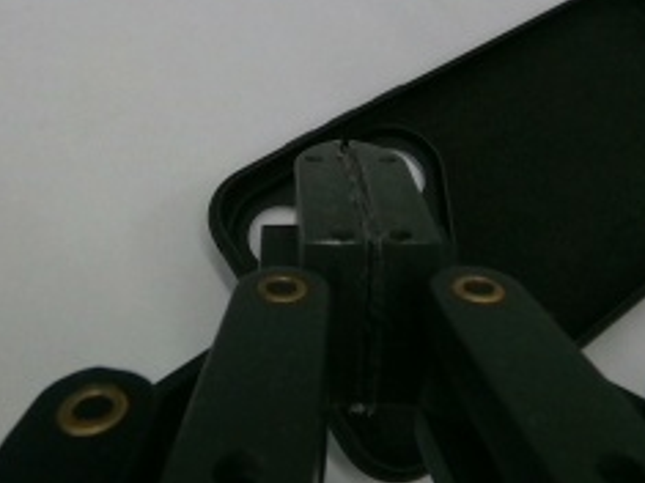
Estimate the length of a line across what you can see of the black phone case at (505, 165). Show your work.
Physical size ≈ 8.6 cm
Edge pixels: (454, 62), (591, 336)
Apparent size = √((591 - 454)² + (336 - 62)²) = 306 px
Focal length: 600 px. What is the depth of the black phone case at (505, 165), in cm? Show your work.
Depth = focal length × physical size / apparent size = 600 × 8.6 / 306 = 16.9 cm
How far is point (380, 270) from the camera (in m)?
0.077
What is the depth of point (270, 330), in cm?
6.3
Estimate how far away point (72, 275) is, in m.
0.147
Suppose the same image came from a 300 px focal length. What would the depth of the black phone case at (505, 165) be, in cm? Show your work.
Depth = focal length × physical size / apparent size = 300 × 8.6 / 306 = 8.4 cm
